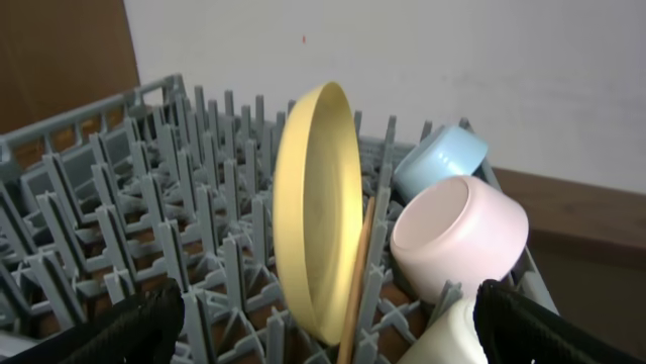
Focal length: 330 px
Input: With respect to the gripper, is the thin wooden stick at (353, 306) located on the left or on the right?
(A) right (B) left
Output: (A) right
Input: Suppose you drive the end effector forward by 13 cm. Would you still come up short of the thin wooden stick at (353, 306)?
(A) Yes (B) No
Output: (B) No
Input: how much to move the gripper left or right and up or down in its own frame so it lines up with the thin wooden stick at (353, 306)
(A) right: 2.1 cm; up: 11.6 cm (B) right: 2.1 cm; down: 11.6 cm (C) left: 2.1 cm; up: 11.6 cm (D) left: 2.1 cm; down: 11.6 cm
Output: (B) right: 2.1 cm; down: 11.6 cm
